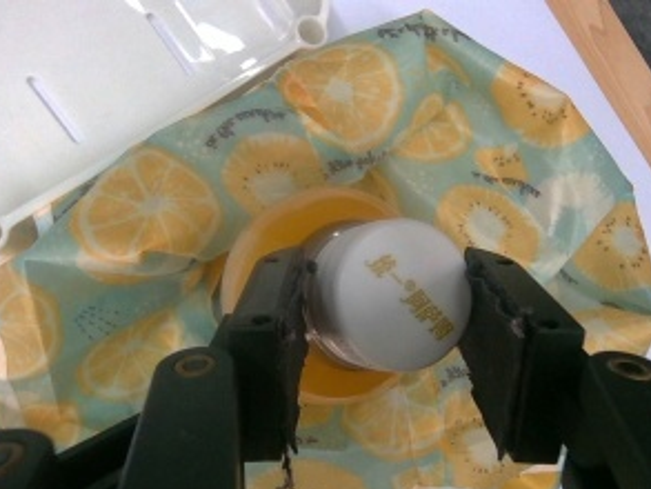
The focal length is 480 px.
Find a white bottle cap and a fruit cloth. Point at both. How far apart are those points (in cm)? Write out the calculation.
White bottle cap: pixel (389, 287), depth ≈ 9.0 cm
Fruit cloth: pixel (403, 116), depth ≈ 20.8 cm
Gap across the image ≈ 7.1 cm
Depth gap = 20.8 - 9.0 = 11.8 cm
Straight-line distance = √(gap across the image² + depth gap²) = √(7.1² + 11.8²) = 13.8 cm
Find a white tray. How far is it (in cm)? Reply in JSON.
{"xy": [18, 87], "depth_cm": 21.8}
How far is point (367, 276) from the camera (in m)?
0.09
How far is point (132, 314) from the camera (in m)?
0.19
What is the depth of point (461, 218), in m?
0.21
